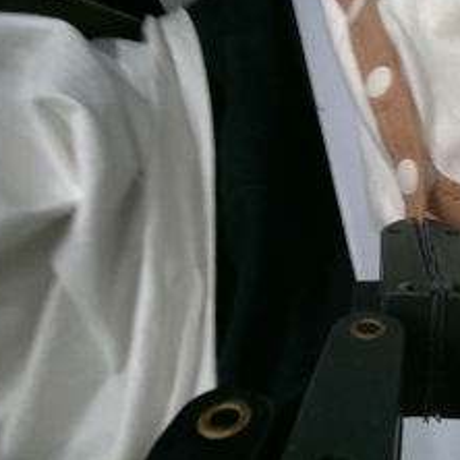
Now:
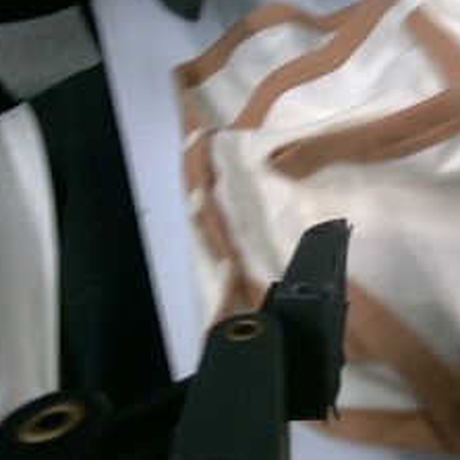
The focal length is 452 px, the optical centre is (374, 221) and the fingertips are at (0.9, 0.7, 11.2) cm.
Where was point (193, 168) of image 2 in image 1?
[371, 42]
